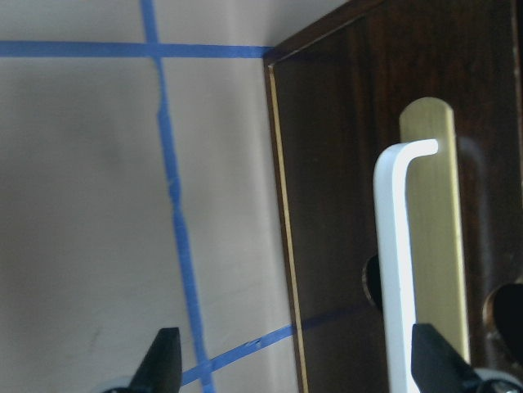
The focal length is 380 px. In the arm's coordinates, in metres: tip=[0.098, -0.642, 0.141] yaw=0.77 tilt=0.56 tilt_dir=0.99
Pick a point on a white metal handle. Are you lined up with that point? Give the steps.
White metal handle: pixel (393, 163)
Going straight down, the gripper lands at: (181, 277)
Error right in the image ≈ 0.049 m
Error up in the image ≈ 0.072 m
Image right, in the arm's axes = (cos(yaw), sin(yaw)) = (cos(0.77), sin(0.77)) = (0.718, 0.696)
Image up, in the arm's axes = (-sin(yaw), cos(yaw)) = (-0.696, 0.718)
Move = error right × image right + error up × image up = 0.049 × (0.718, 0.696) + 0.072 × (-0.696, 0.718) = (-0.015, 0.086) m
Goal = tip + move = (0.098, -0.642) + (-0.015, 0.086) = (0.083, -0.556) m
Length of the move = √((-0.015)² + 0.086²) = 0.087 m
Lined up (within 0.02 m)? 0.087 ≥ 0.02, so no
